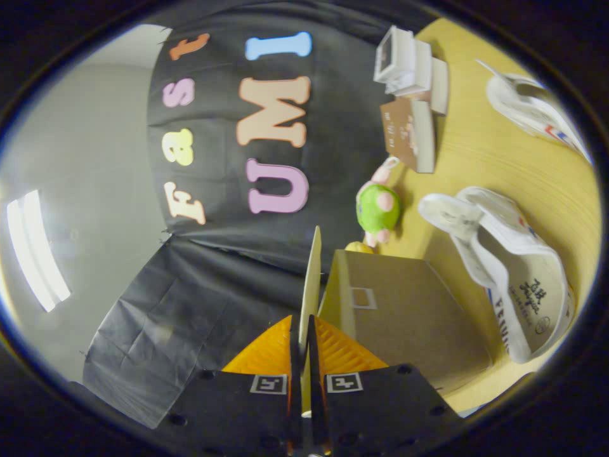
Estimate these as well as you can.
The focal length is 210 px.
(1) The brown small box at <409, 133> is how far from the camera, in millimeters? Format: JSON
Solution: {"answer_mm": 341}
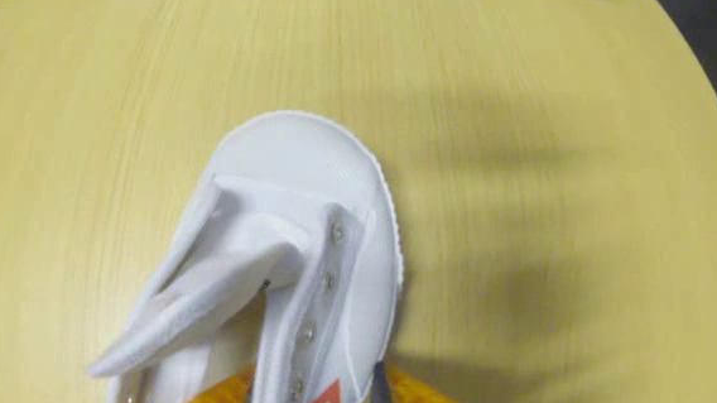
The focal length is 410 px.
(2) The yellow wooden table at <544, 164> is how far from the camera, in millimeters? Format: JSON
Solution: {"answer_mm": 211}
